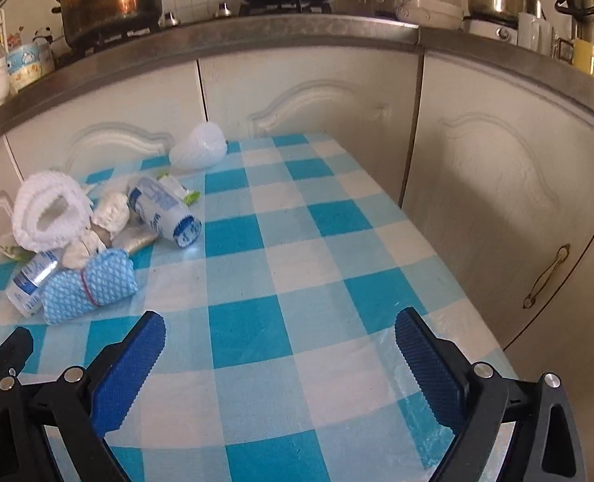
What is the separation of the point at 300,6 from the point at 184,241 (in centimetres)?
55.4

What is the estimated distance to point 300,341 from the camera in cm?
19.3

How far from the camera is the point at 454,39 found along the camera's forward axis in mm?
314

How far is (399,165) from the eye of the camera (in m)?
0.593

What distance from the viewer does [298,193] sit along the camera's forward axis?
1.093 feet

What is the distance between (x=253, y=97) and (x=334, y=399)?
0.439 metres

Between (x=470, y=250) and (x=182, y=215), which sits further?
(x=470, y=250)

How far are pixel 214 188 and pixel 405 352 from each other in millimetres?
305

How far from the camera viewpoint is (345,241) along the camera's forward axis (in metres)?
0.272

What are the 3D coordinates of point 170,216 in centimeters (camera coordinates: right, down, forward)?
(-11.7, -2.2, 24.4)

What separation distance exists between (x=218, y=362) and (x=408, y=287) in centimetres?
16.2

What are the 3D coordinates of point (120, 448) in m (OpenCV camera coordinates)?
(-0.112, 0.137, 0.120)

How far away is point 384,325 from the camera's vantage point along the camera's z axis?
7.90 inches

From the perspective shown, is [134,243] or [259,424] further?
[134,243]

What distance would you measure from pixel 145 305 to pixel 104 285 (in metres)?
0.040

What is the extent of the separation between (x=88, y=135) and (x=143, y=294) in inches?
13.83

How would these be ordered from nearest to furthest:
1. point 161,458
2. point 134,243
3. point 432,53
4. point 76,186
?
point 161,458, point 76,186, point 134,243, point 432,53

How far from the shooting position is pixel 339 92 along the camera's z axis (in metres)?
0.452

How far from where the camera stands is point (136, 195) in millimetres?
251

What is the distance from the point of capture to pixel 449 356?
7.5 cm

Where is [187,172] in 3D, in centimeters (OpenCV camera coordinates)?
(-15.8, -9.9, 37.9)

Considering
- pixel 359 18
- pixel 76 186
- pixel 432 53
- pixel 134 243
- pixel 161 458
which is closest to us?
pixel 161 458

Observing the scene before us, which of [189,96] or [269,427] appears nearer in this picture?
[269,427]
